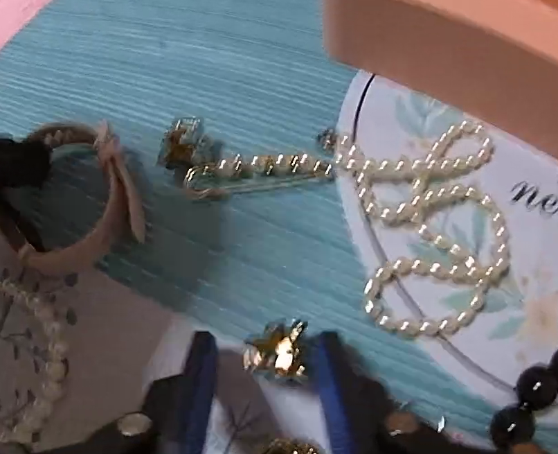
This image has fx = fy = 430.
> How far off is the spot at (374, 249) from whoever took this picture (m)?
Maybe 0.143 m.
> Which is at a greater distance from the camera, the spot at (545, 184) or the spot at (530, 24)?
The spot at (530, 24) is further.
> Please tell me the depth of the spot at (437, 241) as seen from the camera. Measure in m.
It's 0.141 m away.
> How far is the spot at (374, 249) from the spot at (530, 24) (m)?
About 0.173 m apart.
